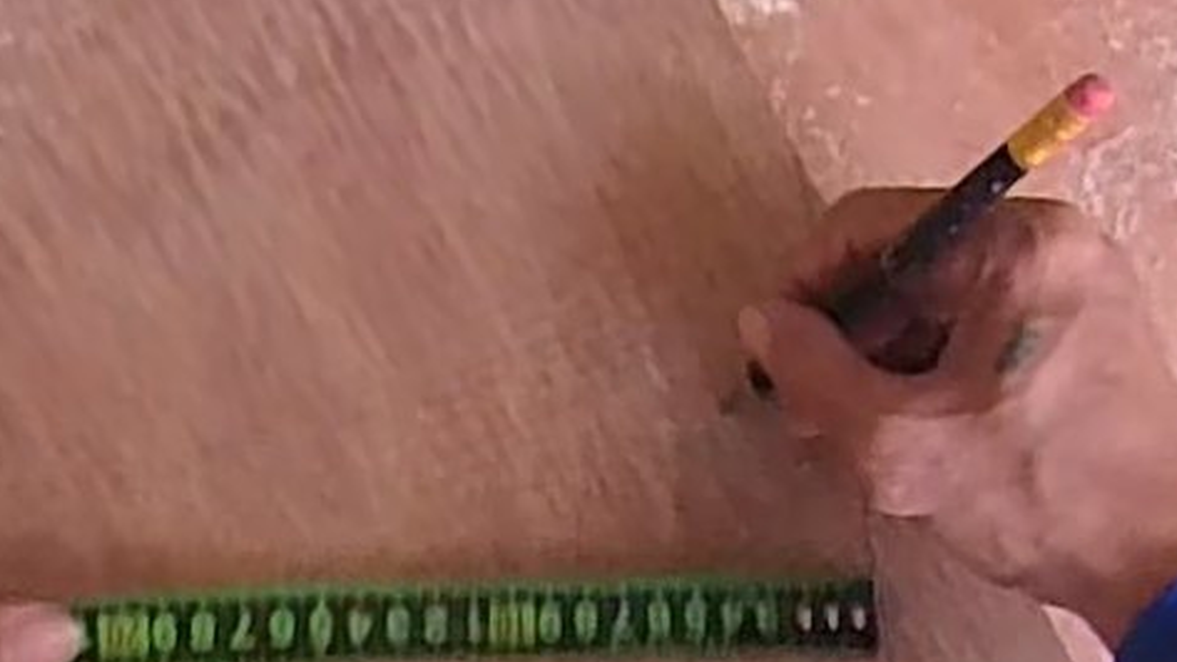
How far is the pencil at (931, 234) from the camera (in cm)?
39.7
